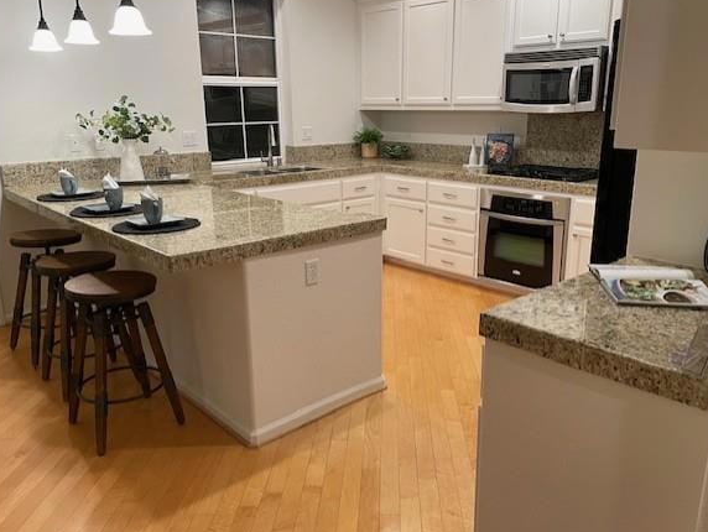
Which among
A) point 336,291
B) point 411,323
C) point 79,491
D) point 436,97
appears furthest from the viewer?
point 436,97

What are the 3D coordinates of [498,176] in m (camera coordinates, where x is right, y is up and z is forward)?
(1.03, 0.64, 4.09)

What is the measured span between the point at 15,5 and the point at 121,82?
0.73m

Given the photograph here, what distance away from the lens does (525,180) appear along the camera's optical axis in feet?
12.8

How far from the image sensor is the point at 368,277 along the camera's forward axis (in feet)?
8.49

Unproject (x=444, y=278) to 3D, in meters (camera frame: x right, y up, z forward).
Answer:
(0.74, -0.11, 4.68)

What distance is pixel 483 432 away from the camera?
130cm

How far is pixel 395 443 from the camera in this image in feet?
7.77

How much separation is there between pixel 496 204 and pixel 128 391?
8.86ft

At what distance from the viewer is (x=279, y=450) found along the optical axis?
2.32 meters

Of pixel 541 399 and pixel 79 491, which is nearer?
pixel 541 399

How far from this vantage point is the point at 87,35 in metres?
2.98

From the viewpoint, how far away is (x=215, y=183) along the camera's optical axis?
4.07 meters

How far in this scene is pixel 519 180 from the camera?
155 inches

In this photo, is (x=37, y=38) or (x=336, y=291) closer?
(x=336, y=291)

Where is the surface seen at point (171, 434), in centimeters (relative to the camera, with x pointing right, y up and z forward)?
(-77, -71, 243)

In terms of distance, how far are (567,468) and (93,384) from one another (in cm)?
245

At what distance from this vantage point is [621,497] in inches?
42.6

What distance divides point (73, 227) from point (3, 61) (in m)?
1.61

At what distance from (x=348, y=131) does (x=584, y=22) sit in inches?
92.3

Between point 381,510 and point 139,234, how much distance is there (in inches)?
53.2

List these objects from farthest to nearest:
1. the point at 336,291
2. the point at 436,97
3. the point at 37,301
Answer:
the point at 436,97 → the point at 37,301 → the point at 336,291

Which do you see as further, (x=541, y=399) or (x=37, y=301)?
(x=37, y=301)
